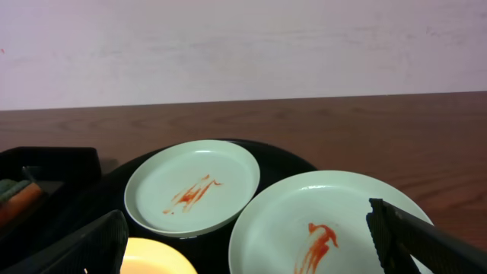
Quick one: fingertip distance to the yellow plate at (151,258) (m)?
0.21 meters

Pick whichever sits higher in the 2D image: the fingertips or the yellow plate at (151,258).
the fingertips

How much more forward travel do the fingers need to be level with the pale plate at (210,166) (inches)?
10 inches

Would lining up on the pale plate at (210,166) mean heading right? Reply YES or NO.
NO

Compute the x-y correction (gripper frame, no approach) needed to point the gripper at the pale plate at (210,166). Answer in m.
left: 0.05 meters, then down: 0.14 meters

